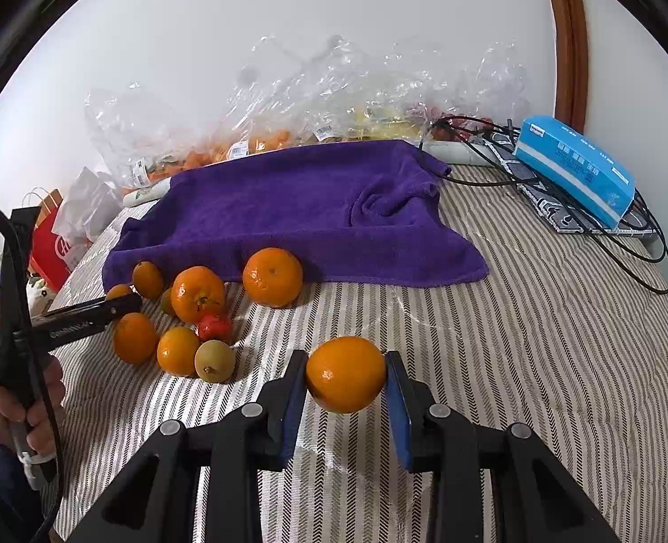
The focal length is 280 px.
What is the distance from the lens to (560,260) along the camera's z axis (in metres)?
0.18

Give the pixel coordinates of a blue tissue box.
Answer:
(573, 167)

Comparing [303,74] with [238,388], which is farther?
[303,74]

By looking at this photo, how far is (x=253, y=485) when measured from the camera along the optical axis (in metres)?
0.05

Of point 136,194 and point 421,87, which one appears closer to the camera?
point 421,87

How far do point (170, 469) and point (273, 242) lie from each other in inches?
6.63

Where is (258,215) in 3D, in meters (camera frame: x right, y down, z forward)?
(-0.082, -0.062, 0.291)

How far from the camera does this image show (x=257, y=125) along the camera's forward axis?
43.1 centimetres

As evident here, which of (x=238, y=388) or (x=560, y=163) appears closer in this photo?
(x=238, y=388)

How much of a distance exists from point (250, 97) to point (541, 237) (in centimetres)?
49.2

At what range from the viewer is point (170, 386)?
0.16 m

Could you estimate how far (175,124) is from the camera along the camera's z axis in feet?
1.41

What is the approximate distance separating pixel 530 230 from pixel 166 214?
42.8 centimetres

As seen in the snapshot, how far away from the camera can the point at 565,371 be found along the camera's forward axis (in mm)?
118

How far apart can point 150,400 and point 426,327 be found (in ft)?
0.65

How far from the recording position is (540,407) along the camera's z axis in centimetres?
10.8

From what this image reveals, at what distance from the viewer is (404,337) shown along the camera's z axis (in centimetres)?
16.2

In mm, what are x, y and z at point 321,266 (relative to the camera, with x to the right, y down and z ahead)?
(-9, -4, 200)
